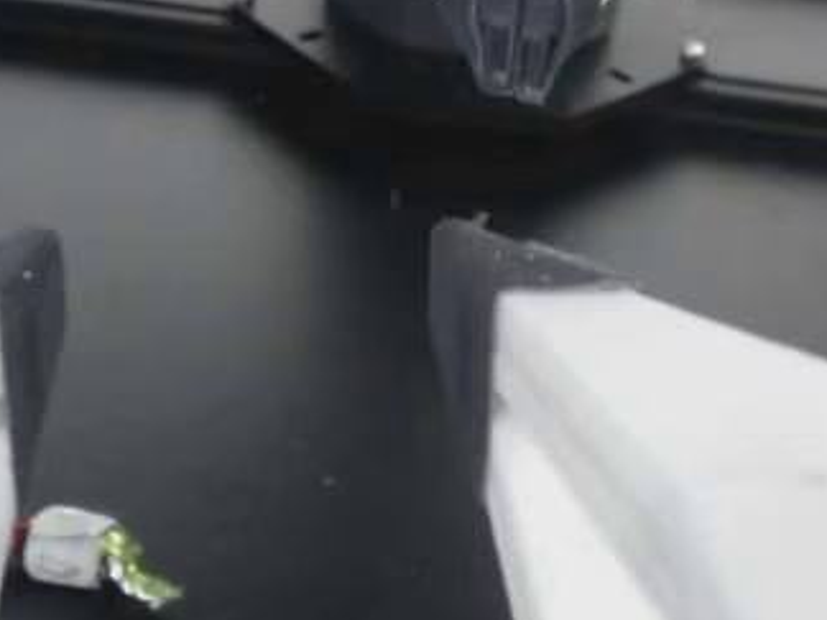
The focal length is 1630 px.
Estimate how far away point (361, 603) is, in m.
0.442
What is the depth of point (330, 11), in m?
0.663
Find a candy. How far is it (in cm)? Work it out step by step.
Location: (88, 552)
Opposite edges: (94, 591), (112, 519)
Span in the image = √((112 - 94)² + (591 - 519)²) = 74 px
Real span ≈ 1.9 cm
Depth = focal length × real span / span in the image = 1630 × 1.9 / 74 = 41.9 cm
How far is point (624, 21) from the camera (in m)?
0.676
